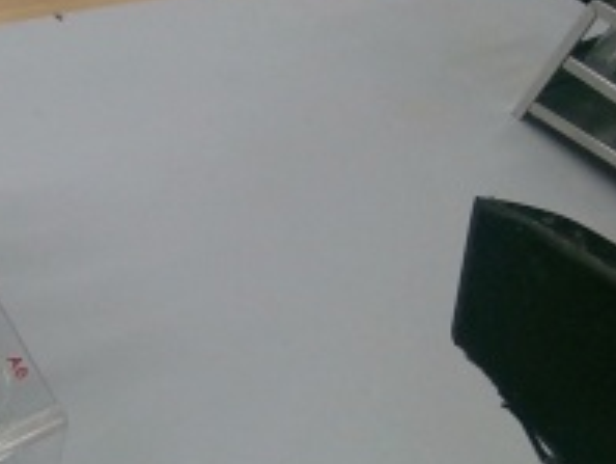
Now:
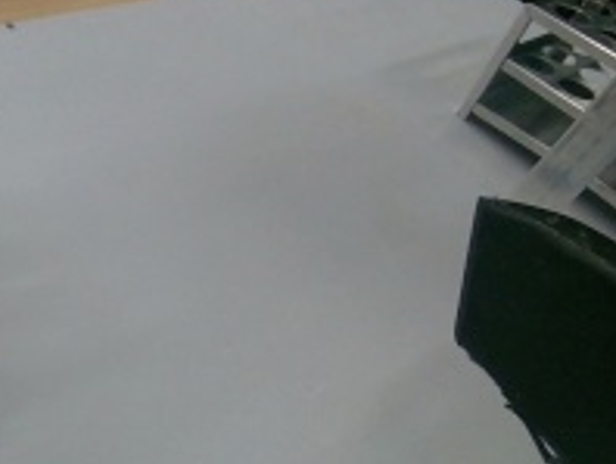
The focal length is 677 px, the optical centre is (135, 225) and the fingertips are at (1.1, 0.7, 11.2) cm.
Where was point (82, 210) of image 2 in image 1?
[133, 204]
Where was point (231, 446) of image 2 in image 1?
[285, 448]
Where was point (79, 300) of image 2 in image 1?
[133, 295]
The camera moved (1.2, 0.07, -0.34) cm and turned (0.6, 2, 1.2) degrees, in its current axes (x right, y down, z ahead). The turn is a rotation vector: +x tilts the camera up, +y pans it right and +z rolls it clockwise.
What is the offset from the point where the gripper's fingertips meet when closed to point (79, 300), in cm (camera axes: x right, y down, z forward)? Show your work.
In image 1: (133, 295)
Lens distortion: small
With the camera's turn undone = (133, 295) rotated by (-0.6, -2, -1.2) degrees = (111, 302)
Parallax in x = 111 − 79 = 32 px
Pixels from centre = 111 − 135 = -24 px
Depth = (focal length × move right − pixels from centre × move ahead) / parallax = (677 × 1.2 − (-24) × (-0.34)) / 32 = (812.4 − 8.16) / 32 = 804.24 / 32 = 25.1 cm
Right of the camera = (x − centre x) × depth / focal length = (79 − 135) × 25.1 / 677 = -2.1 cm
Down from the camera = (y − centre y) × depth / focal length = (300 − 225) × 25.1 / 677 = 2.8 cm
Offset = (right, down, depth) − fingertips = (-2.1, 2.8, 25.1) − (1.1, 0.7, 11.2) = (-3.2, 2.1, 13.9) cm
Would closing now pinch that exact spot? no
